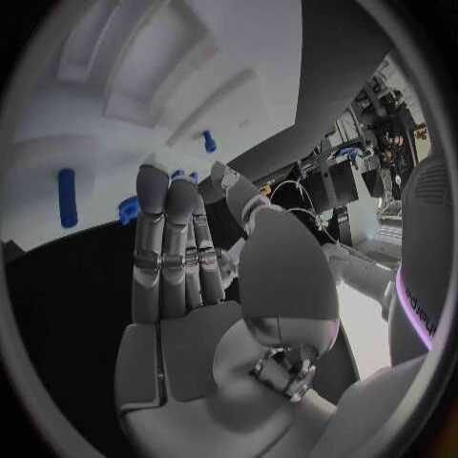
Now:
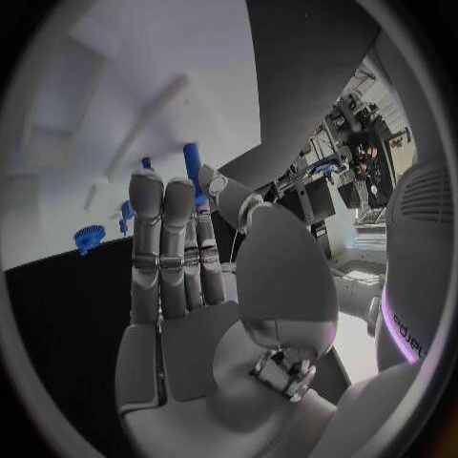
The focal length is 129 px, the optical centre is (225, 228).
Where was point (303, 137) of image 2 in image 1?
[329, 120]
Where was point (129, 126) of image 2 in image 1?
[202, 102]
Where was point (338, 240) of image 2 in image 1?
[359, 229]
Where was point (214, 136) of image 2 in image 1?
[260, 117]
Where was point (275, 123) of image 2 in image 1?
[307, 108]
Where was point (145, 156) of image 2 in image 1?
[206, 130]
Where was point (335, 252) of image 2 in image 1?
[355, 241]
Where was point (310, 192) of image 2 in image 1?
[334, 175]
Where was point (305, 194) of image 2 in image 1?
[329, 176]
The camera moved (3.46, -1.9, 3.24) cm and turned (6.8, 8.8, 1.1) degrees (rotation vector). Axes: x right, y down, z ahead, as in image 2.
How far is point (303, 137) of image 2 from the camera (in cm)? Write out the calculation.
Same point in image 1: (329, 120)
Lens distortion: too large to triangulate
Estimated depth ≈ 23.7 cm
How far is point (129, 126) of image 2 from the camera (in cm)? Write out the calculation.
Same point in image 1: (202, 102)
Lens distortion: too large to triangulate
Estimated depth ≈ 7.0 cm
